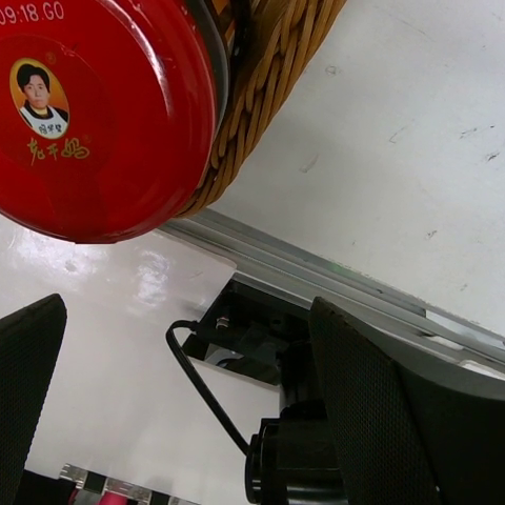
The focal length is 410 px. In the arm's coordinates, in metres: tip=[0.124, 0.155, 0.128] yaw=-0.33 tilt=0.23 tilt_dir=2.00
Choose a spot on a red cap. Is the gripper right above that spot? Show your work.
Red cap: pixel (68, 109)
Where the gripper would land: (210, 212)
Gap right in the picture ≈ -0.017 m
Gap up in the picture ≈ 0.080 m
Picture right, in the arm's axes = (cos(yaw), sin(yaw)) = (cos(-0.33), sin(-0.33)) = (0.946, -0.324)
Picture up, in the arm's axes = (-sin(yaw), cos(yaw)) = (0.324, 0.946)
Move = gap right · picture right + gap up · picture up = -0.017 · (0.946, -0.324) + 0.080 · (0.324, 0.946) = (0.010, 0.081) m
Target = tip + move = (0.124, 0.155) + (0.010, 0.081) = (0.134, 0.236) m
Length of the move = √(0.010² + 0.081²) = 0.082 m
Lined up (within 0.02 m)? 0.082 ≥ 0.02, so no
